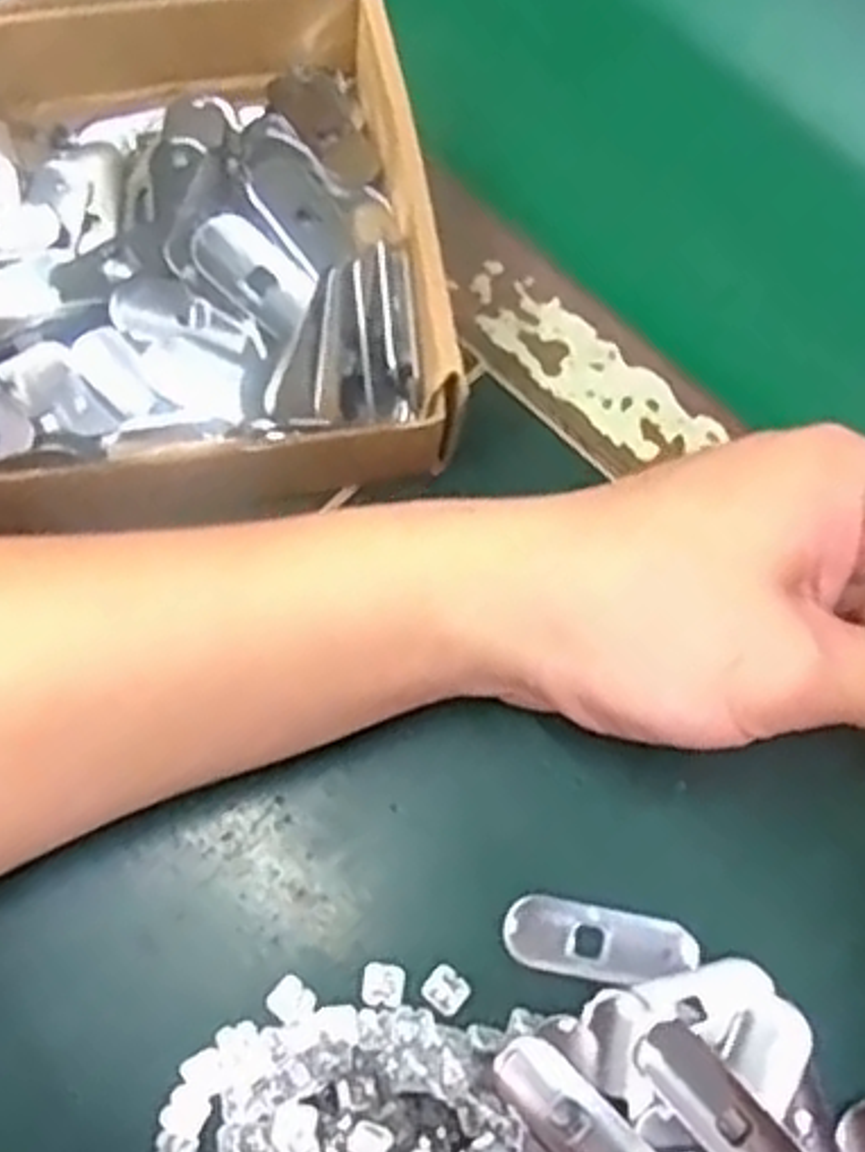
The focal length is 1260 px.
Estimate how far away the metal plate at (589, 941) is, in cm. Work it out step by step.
Edges: (502, 923), (699, 965)
Actual size ~ 5.3 cm
Apparent size = sqrt((699 - 502)**2 + (965 - 923)**2) = 201 px
Distance = focal length * actual size / apparent size = 1260 * 5.3 / 201 = 33.2 cm
